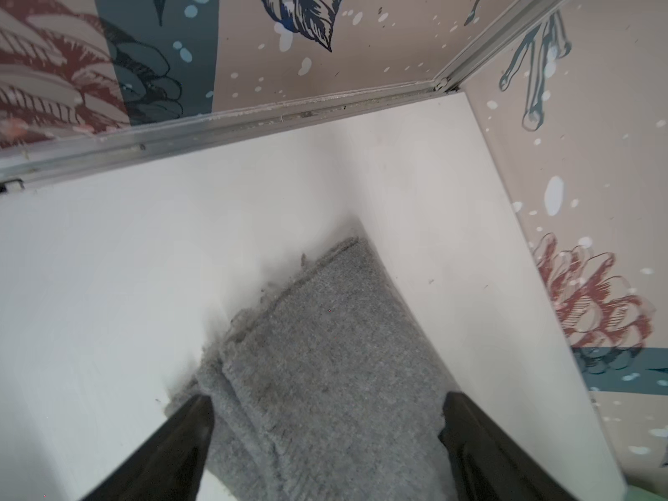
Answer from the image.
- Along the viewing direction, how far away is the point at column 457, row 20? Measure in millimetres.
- Approximately 398 millimetres.
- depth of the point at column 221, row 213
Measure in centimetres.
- Somewhere near 28.0 centimetres.
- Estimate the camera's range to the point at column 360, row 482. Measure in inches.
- Looks like 10.0 inches.
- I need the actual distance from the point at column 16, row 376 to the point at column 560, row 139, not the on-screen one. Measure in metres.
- I'd say 0.707 metres.
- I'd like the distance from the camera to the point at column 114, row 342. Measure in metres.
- Roughly 0.226 metres.
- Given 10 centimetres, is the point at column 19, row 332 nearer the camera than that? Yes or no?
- no
